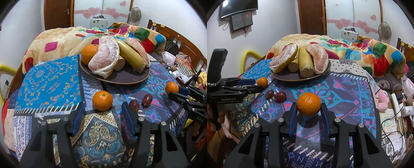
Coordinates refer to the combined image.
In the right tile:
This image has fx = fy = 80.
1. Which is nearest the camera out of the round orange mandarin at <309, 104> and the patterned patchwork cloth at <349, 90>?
the round orange mandarin
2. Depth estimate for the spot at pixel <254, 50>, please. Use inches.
~42.6in
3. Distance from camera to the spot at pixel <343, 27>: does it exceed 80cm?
yes
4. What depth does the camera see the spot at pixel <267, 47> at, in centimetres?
~136.7cm
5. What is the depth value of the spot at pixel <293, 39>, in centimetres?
~68.1cm
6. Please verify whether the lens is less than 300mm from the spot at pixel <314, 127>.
yes
